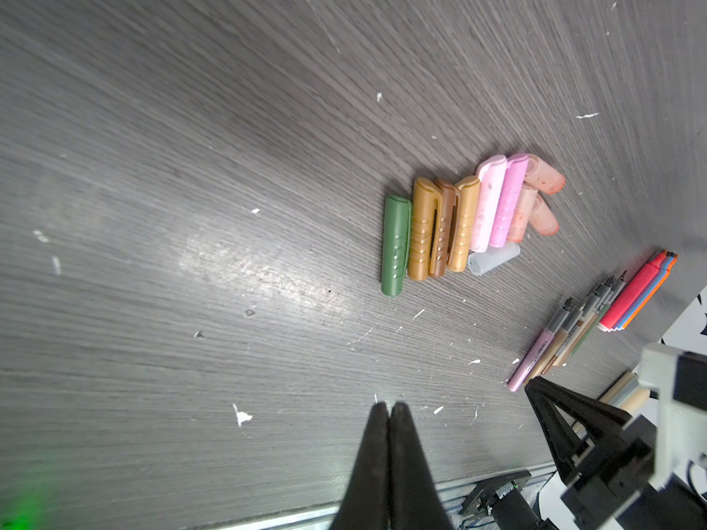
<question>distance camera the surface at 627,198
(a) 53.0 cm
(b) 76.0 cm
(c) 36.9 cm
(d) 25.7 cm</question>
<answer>(d) 25.7 cm</answer>
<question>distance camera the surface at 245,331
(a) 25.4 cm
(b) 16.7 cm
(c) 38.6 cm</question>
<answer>(b) 16.7 cm</answer>
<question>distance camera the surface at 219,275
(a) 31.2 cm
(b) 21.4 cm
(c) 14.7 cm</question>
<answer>(c) 14.7 cm</answer>
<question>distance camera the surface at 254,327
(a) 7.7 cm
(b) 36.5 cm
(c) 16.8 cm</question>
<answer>(c) 16.8 cm</answer>
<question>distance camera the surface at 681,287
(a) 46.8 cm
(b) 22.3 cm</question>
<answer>(a) 46.8 cm</answer>
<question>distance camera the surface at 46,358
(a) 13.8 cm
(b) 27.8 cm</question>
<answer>(a) 13.8 cm</answer>
